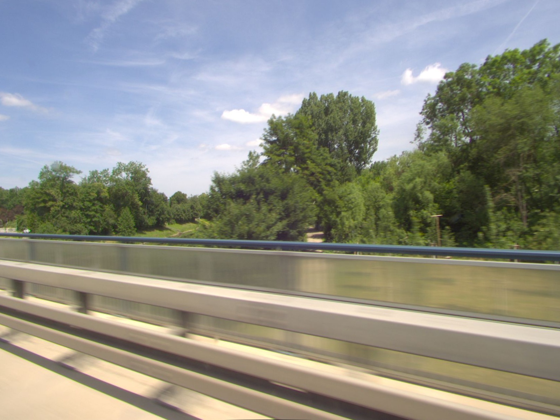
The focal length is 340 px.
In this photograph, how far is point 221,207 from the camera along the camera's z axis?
25.8 metres

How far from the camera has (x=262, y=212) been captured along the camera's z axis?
2403cm

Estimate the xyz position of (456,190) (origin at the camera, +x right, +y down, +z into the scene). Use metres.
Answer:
(18.86, -2.01, 37.46)

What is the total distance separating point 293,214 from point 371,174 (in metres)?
28.0

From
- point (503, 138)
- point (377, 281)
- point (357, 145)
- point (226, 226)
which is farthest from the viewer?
point (357, 145)

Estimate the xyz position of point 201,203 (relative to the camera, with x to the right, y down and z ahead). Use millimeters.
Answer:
(-6608, -516, 28789)

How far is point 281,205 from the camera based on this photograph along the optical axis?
26.0m

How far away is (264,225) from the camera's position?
76.7ft

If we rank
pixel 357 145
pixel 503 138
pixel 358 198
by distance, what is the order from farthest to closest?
pixel 357 145
pixel 358 198
pixel 503 138

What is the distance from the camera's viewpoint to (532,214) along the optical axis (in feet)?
118

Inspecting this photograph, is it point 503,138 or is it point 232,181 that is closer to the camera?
point 232,181

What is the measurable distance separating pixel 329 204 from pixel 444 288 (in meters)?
18.2

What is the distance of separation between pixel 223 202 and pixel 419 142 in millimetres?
44028

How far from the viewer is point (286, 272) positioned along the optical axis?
34.6 m

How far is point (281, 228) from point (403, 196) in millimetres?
24215

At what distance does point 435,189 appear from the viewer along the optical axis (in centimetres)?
4007

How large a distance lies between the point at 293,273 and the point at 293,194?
33.3 ft

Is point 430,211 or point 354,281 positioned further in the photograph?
point 430,211

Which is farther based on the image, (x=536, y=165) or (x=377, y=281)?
(x=536, y=165)

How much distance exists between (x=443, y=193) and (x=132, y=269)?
45914 millimetres

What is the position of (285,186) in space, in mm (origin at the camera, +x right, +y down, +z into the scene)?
(419, -1805, 27287)

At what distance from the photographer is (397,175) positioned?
1926 inches

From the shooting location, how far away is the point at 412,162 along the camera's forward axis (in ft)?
153
